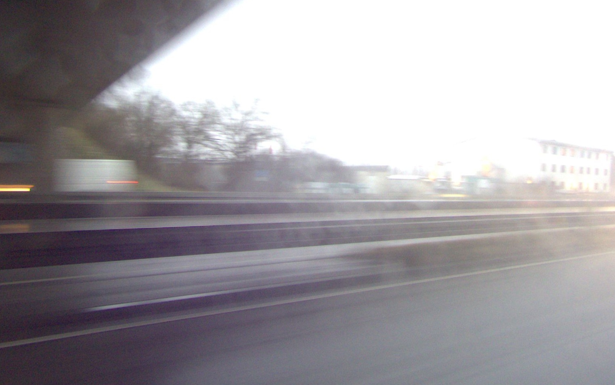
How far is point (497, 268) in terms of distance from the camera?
308 inches

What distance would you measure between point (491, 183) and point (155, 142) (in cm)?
4164

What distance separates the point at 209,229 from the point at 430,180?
41974mm

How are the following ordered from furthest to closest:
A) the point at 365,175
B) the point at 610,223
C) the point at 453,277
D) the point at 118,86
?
the point at 365,175 > the point at 118,86 > the point at 610,223 > the point at 453,277

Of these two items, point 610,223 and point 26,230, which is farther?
point 610,223

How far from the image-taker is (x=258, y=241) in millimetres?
6206

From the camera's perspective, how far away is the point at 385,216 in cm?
882

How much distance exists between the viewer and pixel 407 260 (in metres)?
7.79

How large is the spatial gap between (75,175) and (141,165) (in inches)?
566

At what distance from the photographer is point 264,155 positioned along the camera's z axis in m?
34.9

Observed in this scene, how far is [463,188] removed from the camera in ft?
186

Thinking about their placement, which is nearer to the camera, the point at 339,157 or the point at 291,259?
the point at 291,259

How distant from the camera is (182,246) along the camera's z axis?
553 cm

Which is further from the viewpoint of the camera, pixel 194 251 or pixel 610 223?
pixel 610 223

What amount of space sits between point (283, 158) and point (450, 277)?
3425 cm

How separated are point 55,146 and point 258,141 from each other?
64.2ft

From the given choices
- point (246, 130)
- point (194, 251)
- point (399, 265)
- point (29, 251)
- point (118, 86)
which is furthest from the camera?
point (246, 130)

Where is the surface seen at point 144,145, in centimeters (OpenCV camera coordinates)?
(-1528, -420, 3625)

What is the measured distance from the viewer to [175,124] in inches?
1426

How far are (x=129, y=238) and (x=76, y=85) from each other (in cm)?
1185

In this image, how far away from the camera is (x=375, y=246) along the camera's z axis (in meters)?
8.93

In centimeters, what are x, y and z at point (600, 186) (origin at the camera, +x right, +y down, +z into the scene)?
(3450, -76, 4861)

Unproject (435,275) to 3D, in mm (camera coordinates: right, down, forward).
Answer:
(2214, 1380, 7015)
